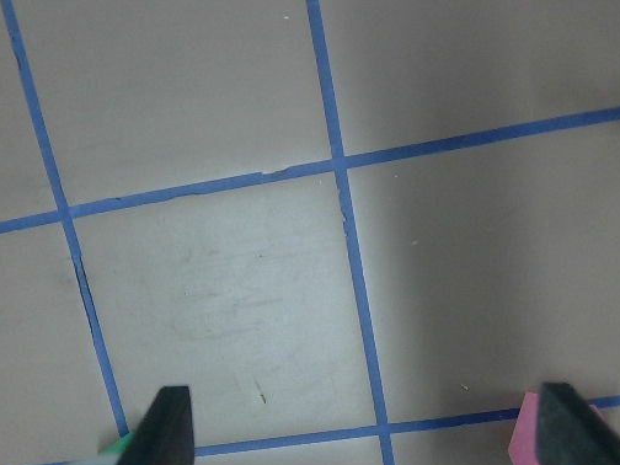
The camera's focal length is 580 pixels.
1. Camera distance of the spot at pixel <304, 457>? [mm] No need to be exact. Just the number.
523
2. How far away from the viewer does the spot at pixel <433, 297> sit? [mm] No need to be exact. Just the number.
480
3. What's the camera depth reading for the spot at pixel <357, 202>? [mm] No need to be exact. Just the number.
471
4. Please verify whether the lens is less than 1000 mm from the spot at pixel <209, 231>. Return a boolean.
True
